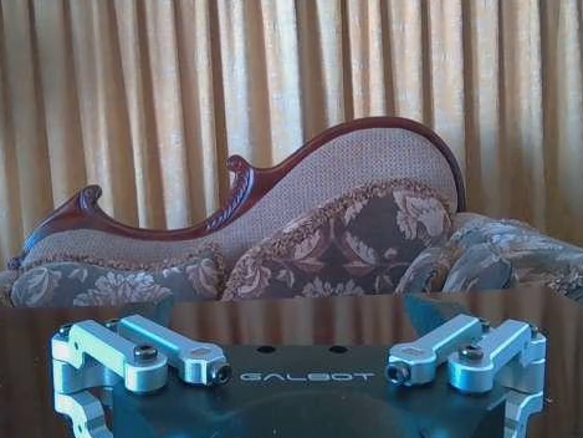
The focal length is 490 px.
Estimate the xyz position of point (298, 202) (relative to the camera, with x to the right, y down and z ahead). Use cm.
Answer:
(2.5, -6.0, 171.5)

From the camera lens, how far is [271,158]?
229.1 centimetres

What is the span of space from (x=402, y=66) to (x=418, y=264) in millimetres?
1281

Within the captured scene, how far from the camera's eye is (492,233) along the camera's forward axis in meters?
1.392

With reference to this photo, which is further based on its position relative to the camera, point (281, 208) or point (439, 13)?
point (439, 13)

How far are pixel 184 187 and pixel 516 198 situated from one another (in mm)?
1570

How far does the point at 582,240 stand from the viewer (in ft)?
7.655

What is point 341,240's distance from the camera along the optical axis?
151.1cm

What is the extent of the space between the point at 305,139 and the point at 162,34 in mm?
840

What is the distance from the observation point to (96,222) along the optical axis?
1798 millimetres

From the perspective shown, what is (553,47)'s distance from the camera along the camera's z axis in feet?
7.356

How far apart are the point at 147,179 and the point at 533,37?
1920mm

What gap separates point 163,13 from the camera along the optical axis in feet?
7.212

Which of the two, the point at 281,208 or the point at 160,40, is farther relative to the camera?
the point at 160,40

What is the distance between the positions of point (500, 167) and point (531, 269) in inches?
55.29

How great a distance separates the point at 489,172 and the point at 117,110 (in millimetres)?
1792

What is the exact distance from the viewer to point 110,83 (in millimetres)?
2253

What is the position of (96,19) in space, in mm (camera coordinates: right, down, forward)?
(-926, -948, 2209)

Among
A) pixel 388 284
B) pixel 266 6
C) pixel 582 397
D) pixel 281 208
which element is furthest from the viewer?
pixel 266 6

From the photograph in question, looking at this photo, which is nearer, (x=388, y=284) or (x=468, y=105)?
(x=388, y=284)

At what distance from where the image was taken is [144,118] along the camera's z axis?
2.282 meters

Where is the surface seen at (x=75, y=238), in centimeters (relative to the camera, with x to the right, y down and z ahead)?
(-79.4, 7.1, 175.1)

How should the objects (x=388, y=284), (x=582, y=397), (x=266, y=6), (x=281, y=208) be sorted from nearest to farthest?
(x=582, y=397), (x=388, y=284), (x=281, y=208), (x=266, y=6)
